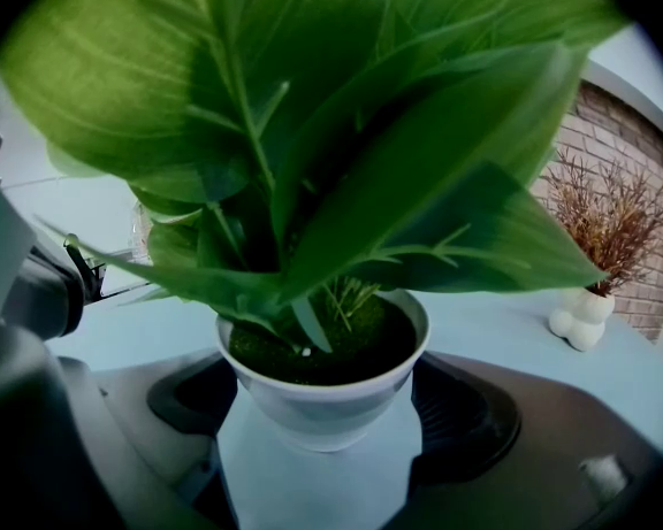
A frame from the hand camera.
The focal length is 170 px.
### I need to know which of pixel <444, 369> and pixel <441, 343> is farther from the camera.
Pixel <441, 343>, it's more distant.

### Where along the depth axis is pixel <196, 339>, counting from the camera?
Estimated at 7.3 inches.

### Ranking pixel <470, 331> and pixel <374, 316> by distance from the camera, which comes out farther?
Farther: pixel <470, 331>

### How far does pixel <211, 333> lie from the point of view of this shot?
Close to 7.9 inches.

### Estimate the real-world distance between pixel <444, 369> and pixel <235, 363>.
Just about 3.9 inches.

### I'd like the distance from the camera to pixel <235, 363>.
Approximately 2.6 inches.

